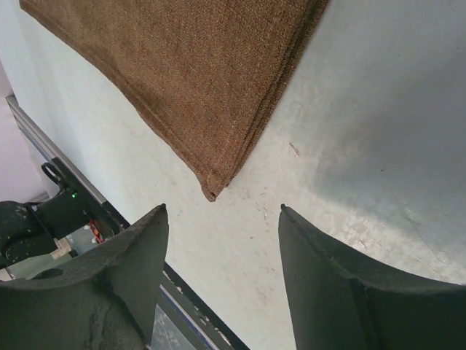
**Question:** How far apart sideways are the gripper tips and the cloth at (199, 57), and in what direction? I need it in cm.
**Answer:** It's 1.2 centimeters to the left.

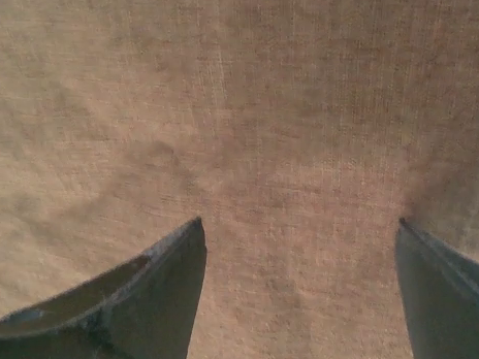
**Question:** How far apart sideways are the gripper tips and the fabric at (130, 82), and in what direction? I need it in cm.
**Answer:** It's 6.2 centimeters to the left.

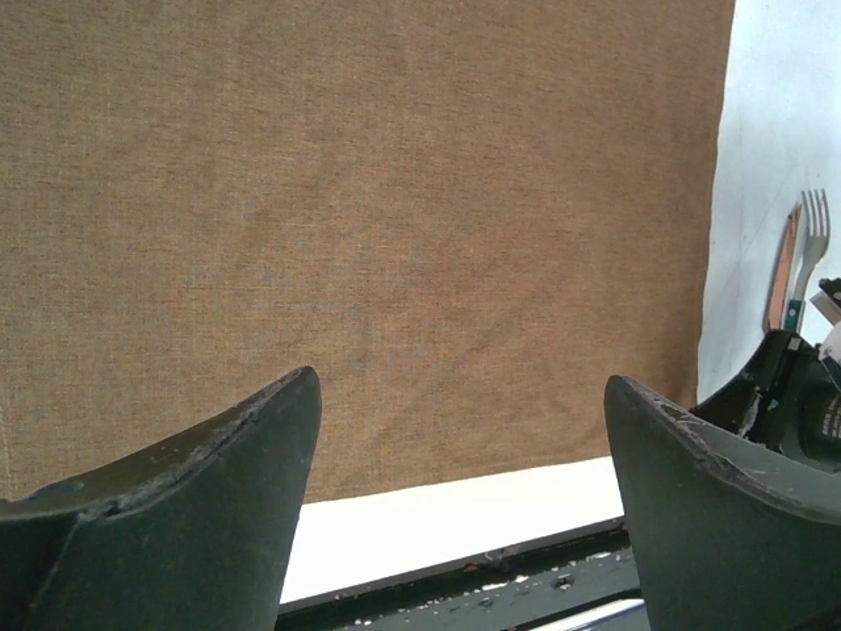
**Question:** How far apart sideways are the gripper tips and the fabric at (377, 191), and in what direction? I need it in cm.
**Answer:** It's 4.9 centimeters to the left.

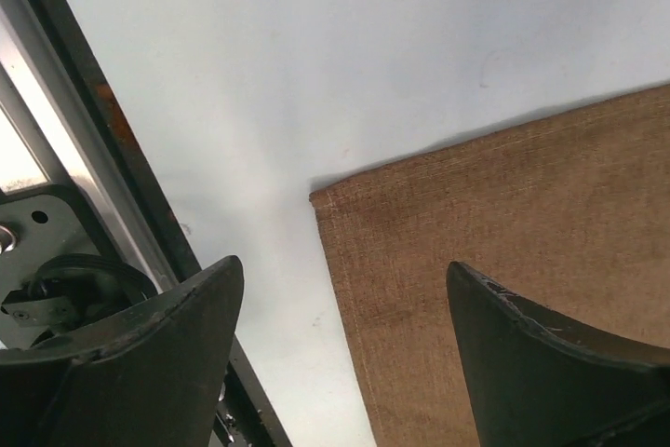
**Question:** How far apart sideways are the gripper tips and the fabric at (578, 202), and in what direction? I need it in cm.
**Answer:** It's 12.7 centimeters to the right.

